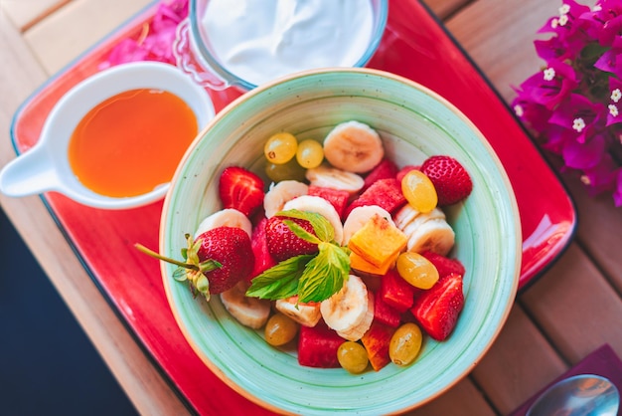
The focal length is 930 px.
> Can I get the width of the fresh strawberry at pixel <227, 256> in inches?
1.3
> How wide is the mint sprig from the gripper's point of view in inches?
1.7
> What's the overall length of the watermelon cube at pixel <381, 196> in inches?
1.2
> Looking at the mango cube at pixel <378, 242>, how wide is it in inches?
1.1
